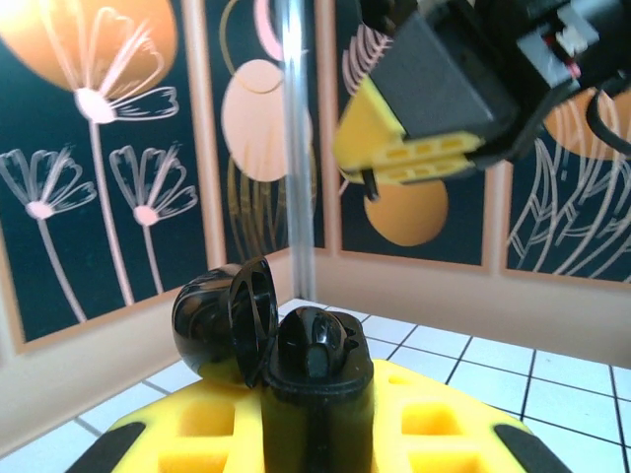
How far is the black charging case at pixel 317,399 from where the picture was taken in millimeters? 59
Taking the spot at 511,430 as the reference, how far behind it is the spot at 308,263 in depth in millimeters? 892
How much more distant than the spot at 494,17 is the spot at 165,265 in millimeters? 497
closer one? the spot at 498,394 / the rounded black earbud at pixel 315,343 rounded black earbud at pixel 315,343
